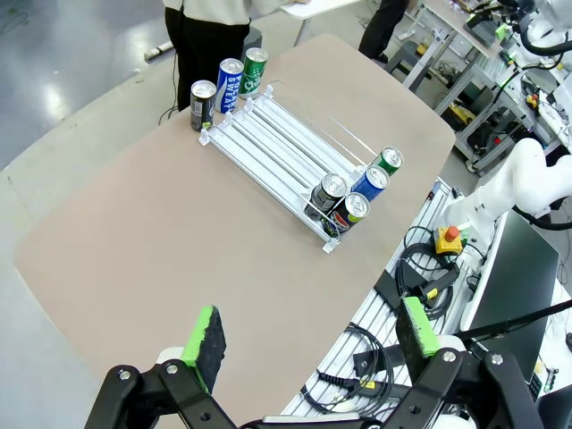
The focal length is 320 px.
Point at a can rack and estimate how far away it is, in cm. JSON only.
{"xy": [282, 154], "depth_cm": 73.9}
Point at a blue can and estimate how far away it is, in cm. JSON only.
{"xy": [231, 67], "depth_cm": 64.8}
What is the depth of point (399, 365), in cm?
74.7
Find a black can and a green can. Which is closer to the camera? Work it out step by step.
Black can: at (203, 89), depth ≈ 62.0 cm
Green can: at (256, 57), depth ≈ 68.2 cm
Comparison: 62.0 < 68.2
Closer: black can
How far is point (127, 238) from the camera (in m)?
0.570
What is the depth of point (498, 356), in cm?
9.1
